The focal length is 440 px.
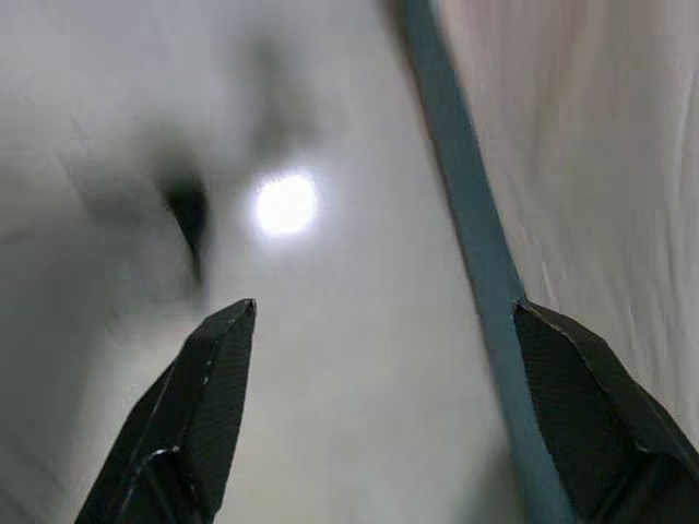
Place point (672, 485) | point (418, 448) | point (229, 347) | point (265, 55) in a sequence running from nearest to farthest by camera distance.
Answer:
1. point (672, 485)
2. point (229, 347)
3. point (265, 55)
4. point (418, 448)

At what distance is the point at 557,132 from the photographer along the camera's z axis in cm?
31.6

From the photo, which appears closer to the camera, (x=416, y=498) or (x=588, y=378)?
(x=588, y=378)

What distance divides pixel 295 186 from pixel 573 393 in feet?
1.92

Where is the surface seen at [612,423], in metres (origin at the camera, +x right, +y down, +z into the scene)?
(0.044, 0.028, 0.074)

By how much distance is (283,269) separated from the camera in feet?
2.16

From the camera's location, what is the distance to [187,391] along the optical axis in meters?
0.08

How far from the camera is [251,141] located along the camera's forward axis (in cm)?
62.5

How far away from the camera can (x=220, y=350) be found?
0.275 ft

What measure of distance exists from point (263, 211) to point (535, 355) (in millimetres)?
570

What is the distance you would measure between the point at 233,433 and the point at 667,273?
27.9 cm

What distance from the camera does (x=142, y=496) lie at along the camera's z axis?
6.4 cm

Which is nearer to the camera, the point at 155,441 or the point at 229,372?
the point at 155,441

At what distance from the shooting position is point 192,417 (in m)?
0.07

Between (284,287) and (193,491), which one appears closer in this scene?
(193,491)

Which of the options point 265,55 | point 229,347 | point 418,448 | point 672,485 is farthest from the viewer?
point 418,448

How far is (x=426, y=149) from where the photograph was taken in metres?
0.67

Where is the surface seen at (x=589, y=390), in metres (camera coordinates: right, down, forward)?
(0.044, 0.025, 0.081)

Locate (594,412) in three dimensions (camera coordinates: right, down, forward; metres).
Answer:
(0.043, 0.028, 0.078)

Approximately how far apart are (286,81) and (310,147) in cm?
9.9

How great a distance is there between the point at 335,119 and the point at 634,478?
0.63m

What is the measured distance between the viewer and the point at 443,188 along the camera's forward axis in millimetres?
683
